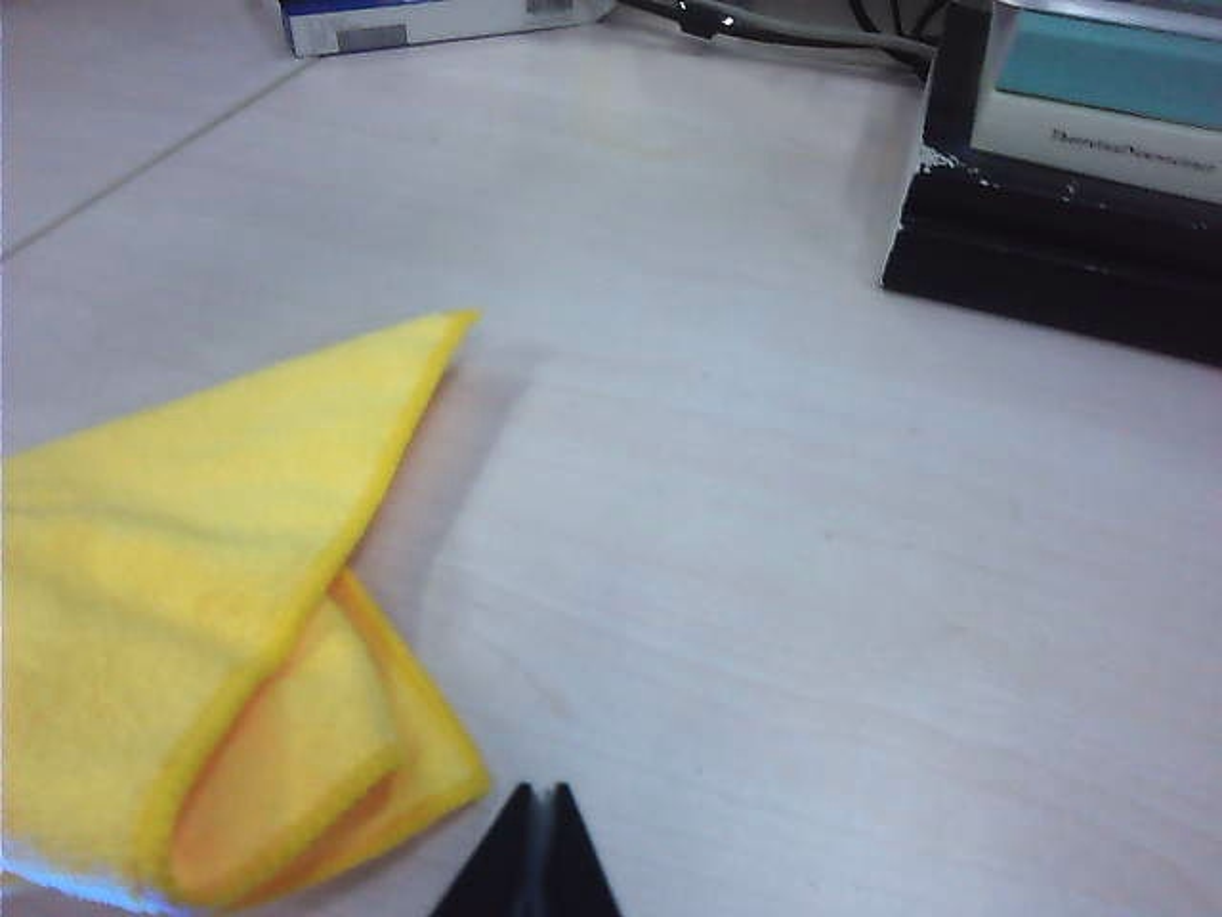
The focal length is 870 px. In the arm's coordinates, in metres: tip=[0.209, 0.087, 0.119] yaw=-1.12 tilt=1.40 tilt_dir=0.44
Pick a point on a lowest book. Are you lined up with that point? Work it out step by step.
Lowest book: at (1051, 268)
Where the gripper would land, going straight down: below the picture
Gap right in the picture ≈ 0.173 m
Gap up in the picture ≈ 0.254 m
Picture right, in the arm's axes = (cos(yaw), sin(yaw)) = (cos(-1.12), sin(-1.12)) = (0.436, -0.900)
Picture up, in the arm's axes = (-sin(yaw), cos(yaw)) = (0.900, 0.436)
Move = gap right · picture right + gap up · picture up = 0.173 · (0.436, -0.900) + 0.254 · (0.900, 0.436) = (0.304, -0.045) m
Goal = tip + move = (0.209, 0.087) + (0.304, -0.045) = (0.513, 0.042) m
Distance to move = √(0.304² + (-0.045)²) = 0.307 m
Lined up (within 0.02 m)? 0.307 ≥ 0.02, so no
